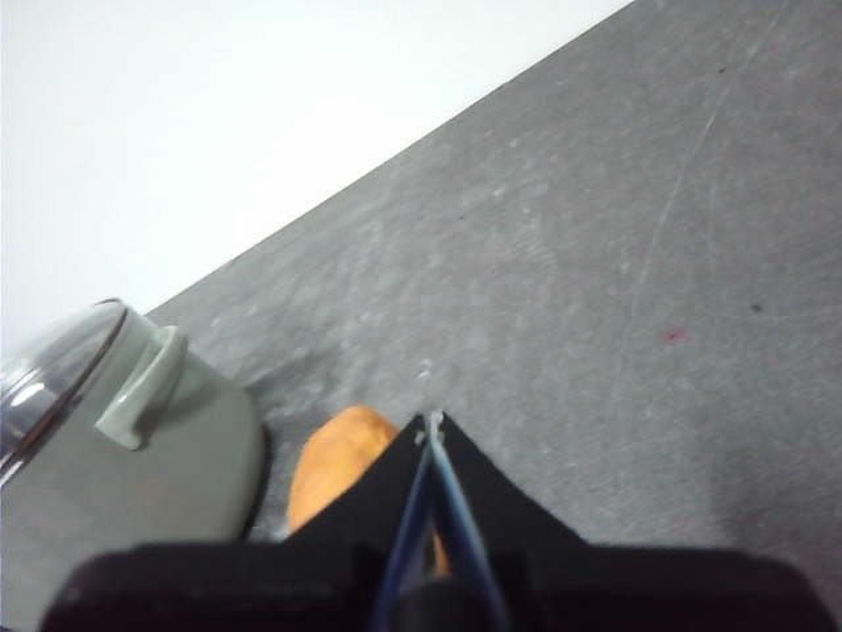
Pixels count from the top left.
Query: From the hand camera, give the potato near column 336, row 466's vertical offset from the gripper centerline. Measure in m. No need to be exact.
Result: I'd say 0.09 meters down.
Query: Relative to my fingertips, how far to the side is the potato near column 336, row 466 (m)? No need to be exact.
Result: About 0.04 meters left.
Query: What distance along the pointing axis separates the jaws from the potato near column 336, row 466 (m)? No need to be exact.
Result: The potato near column 336, row 466 is 0.11 meters ahead.
